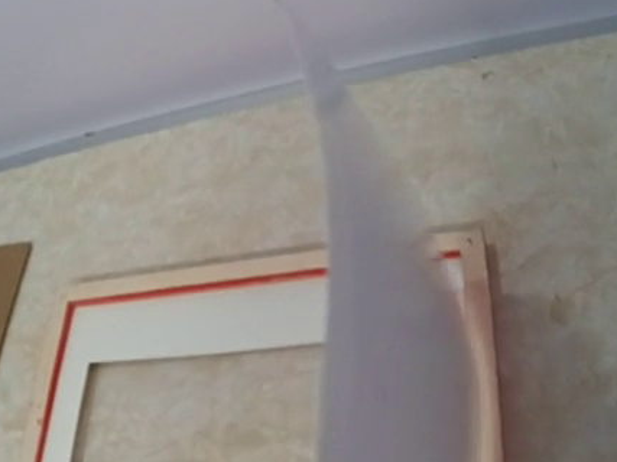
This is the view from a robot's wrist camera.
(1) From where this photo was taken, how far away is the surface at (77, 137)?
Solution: 71.1 cm
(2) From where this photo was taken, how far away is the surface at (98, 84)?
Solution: 66.2 cm
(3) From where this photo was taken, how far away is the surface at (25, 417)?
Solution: 54.1 cm
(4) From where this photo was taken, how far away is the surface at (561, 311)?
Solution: 45.2 cm
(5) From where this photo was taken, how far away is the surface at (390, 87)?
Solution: 60.6 cm
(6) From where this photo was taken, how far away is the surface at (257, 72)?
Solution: 65.2 cm
